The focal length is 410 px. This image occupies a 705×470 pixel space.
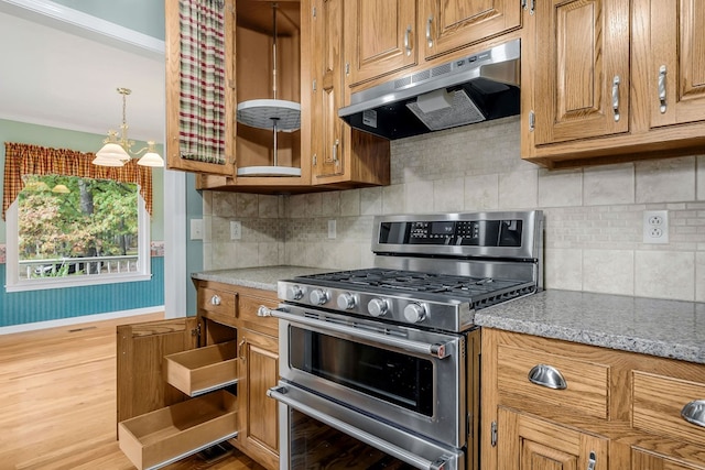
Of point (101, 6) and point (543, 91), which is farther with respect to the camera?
point (101, 6)

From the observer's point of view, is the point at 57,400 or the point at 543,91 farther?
the point at 57,400

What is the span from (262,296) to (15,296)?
176 inches

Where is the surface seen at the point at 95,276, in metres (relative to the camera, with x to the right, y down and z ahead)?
(-3.36, 0.55, 5.32)

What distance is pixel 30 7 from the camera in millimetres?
1686

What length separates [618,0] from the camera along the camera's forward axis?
3.75ft

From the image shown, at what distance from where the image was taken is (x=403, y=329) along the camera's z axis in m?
1.21

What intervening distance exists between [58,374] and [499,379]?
3666mm

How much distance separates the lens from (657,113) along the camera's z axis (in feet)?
3.57

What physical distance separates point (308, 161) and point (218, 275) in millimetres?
759

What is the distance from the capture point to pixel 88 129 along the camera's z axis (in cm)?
518

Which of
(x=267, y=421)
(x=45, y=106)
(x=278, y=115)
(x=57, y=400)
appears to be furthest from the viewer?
(x=45, y=106)

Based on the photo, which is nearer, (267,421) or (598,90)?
(598,90)

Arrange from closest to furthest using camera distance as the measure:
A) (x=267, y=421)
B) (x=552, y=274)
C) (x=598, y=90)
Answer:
(x=598, y=90)
(x=552, y=274)
(x=267, y=421)

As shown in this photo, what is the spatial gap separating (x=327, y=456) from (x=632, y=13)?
171 cm

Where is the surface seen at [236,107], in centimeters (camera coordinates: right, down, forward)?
(-59, -65, 206)

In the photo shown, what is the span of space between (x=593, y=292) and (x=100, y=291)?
18.7 feet

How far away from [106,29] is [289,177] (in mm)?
1078

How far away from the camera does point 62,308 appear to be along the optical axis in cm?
500

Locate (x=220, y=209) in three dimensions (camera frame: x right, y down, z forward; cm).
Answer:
(-79, -15, 243)

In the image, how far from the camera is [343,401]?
4.67 ft

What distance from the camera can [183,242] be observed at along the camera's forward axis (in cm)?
226

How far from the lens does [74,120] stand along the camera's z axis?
15.9ft
